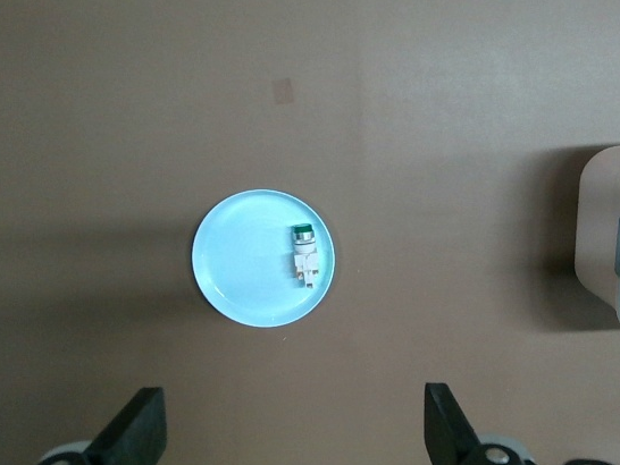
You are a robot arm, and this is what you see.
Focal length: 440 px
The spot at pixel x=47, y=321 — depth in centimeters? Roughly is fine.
61 cm or so.
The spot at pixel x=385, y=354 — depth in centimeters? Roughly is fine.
61 cm or so.
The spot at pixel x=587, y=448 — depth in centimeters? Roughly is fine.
64 cm or so.
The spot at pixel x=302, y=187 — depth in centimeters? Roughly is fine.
57 cm or so.
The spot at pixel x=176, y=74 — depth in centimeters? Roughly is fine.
54 cm or so.
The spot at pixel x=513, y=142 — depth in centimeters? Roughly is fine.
55 cm or so.
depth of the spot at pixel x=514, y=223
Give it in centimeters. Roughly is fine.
It's about 57 cm away.
